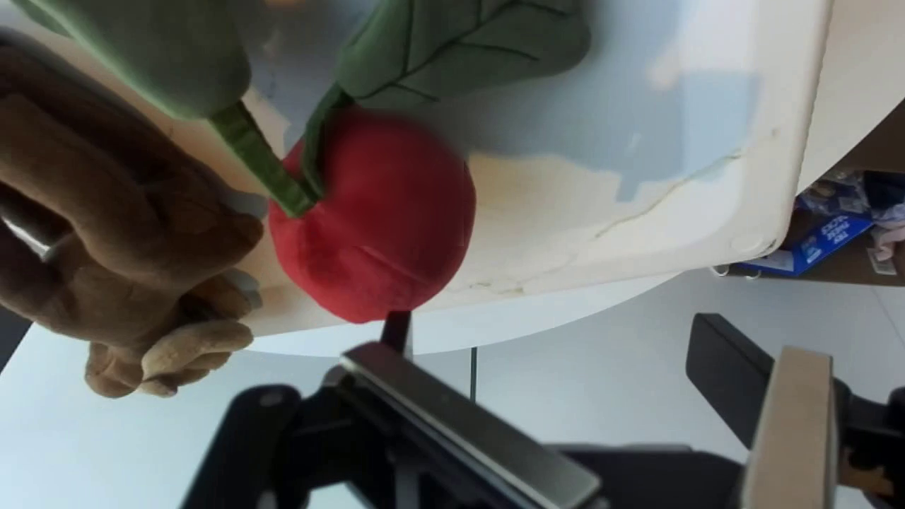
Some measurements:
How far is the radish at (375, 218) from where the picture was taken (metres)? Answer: 0.166 metres
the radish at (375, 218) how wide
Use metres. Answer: 0.071 metres
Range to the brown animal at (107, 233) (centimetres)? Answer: 18.8 centimetres
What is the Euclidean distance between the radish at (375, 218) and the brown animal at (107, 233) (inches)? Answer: 4.1 inches
